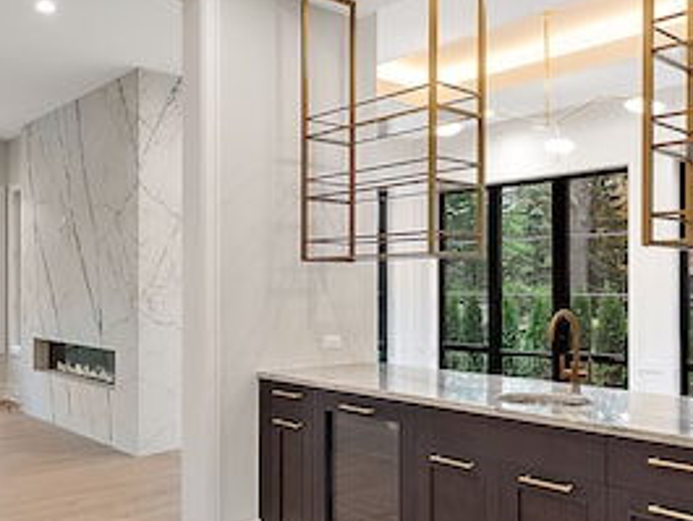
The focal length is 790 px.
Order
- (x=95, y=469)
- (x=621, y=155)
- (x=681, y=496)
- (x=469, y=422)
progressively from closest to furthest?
(x=681, y=496) → (x=469, y=422) → (x=95, y=469) → (x=621, y=155)

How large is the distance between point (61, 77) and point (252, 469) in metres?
3.88

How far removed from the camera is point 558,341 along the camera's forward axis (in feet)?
9.99

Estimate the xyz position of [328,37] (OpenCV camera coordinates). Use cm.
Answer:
(-11, -113, 407)

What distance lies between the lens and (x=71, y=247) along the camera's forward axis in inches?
269

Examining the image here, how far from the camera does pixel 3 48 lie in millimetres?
5344

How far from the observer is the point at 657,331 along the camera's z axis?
6349 millimetres

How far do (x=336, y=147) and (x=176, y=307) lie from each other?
2680 millimetres

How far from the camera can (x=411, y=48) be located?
18.2 ft

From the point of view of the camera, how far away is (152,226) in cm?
601

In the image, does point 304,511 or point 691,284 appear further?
point 691,284

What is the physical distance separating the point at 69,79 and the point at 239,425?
380cm

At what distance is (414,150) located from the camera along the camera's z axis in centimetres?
814

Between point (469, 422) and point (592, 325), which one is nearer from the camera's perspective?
point (469, 422)

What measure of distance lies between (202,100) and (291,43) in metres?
0.63

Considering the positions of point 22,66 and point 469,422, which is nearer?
point 469,422

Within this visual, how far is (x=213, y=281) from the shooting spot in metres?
3.53

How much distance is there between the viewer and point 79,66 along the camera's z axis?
230 inches

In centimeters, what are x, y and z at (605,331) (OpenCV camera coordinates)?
(216, 60, 682)

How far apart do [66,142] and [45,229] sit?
88cm

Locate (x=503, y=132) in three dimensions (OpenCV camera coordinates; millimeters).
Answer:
(1408, -1165, 7367)

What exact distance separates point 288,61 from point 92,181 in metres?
3.22

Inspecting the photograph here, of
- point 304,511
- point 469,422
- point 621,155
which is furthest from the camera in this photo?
point 621,155
